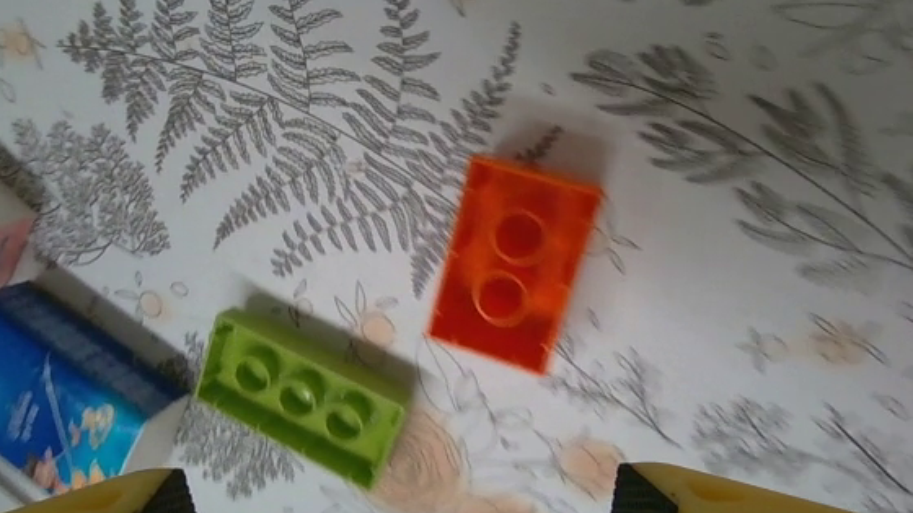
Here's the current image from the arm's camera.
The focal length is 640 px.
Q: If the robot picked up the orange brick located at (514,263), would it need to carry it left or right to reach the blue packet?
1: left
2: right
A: 1
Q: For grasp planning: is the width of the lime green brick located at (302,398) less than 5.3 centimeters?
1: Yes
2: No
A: 1
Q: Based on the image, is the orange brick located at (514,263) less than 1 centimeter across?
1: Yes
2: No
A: 2
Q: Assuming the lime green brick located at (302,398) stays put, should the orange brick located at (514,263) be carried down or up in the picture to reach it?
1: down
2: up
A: 1
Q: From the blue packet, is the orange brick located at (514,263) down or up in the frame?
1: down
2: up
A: 2
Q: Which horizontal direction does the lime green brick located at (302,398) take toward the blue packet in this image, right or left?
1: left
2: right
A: 1
